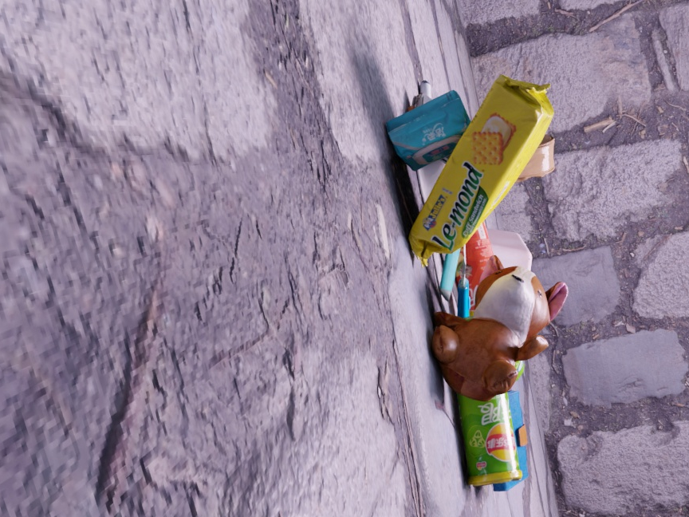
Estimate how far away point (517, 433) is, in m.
1.034
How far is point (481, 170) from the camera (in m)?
0.840
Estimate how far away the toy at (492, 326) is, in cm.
90.8
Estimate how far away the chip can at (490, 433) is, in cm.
96.9
